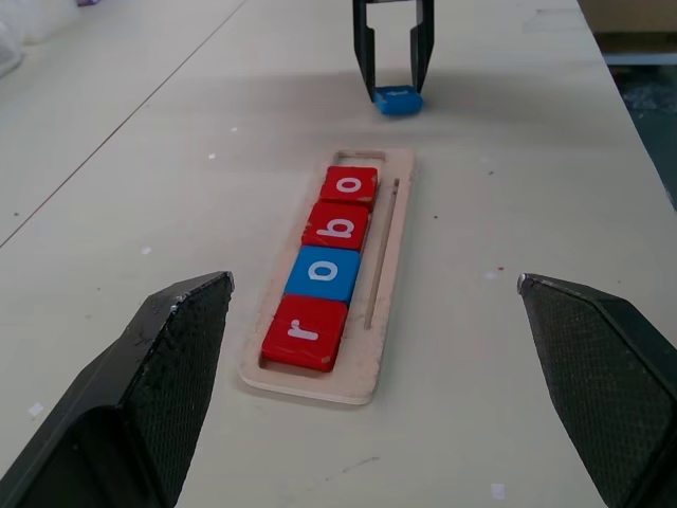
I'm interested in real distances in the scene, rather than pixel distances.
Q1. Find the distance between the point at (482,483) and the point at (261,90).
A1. The vector from the point at (482,483) to the point at (261,90) has a length of 12.4 inches.

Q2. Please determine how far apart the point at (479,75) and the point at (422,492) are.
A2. A straight line from the point at (479,75) to the point at (422,492) would be 12.0 inches long.

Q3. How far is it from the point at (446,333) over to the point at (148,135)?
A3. Measured point to point, the point at (446,333) and the point at (148,135) are 10.2 inches apart.

